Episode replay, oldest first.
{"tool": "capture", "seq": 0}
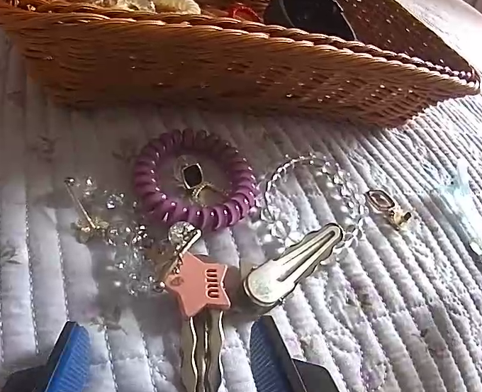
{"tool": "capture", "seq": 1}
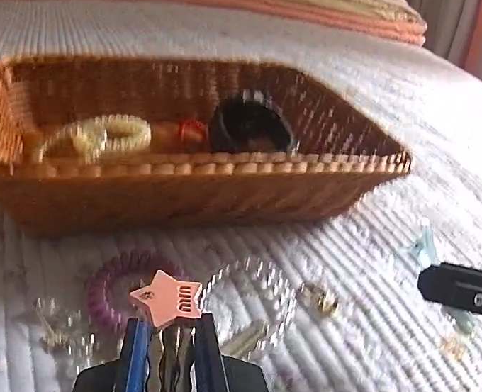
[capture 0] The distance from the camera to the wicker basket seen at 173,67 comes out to 7.2 inches.
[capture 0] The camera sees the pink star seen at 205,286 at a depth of 5.5 inches.
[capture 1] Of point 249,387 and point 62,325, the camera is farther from point 62,325.
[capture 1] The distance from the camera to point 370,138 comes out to 12.8 inches.
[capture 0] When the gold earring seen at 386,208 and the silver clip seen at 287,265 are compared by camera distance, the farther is the gold earring.
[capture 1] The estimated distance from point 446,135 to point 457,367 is 17.4 inches.
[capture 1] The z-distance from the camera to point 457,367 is 8.5 inches.
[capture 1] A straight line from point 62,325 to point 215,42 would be 25.3 inches long.
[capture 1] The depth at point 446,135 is 22.8 inches.
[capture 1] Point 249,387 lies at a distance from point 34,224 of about 7.0 inches.
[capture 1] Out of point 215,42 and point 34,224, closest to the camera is point 34,224.
